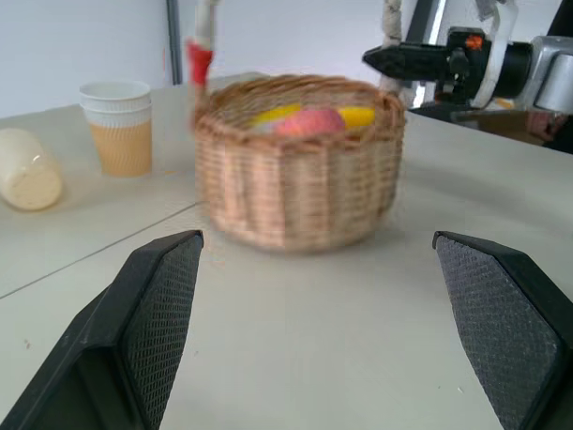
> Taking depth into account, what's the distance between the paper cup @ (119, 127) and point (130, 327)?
Going straight from the paper cup @ (119, 127) to point (130, 327) covers 373 mm.
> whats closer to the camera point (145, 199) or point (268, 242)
When point (145, 199) and point (268, 242) are compared by distance to the camera, the closer is point (268, 242).
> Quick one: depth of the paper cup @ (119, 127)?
Judging by eye, the paper cup @ (119, 127) is 385 mm from the camera.
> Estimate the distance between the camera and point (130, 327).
The camera is separated from point (130, 327) by 61 mm.
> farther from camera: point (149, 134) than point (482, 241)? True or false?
True
